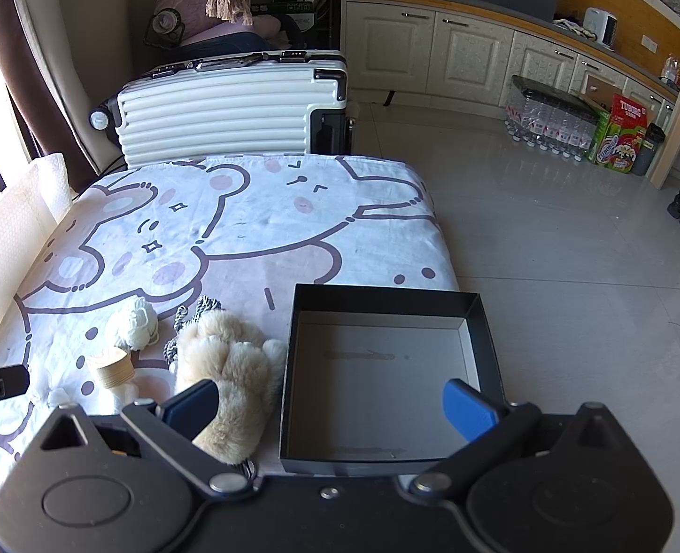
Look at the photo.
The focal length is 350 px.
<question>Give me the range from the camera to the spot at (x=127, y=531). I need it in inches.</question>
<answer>1.4 in or so.</answer>
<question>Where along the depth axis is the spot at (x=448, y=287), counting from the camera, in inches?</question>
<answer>About 18.1 in.</answer>
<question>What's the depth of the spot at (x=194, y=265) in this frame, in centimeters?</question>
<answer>Depth: 45.9 cm.</answer>
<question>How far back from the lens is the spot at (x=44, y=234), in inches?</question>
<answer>Close to 20.4 in.</answer>
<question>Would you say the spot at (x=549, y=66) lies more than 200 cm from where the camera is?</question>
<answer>No.</answer>
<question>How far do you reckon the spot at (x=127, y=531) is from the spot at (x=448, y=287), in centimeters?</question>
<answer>Looks like 46.2 cm.</answer>
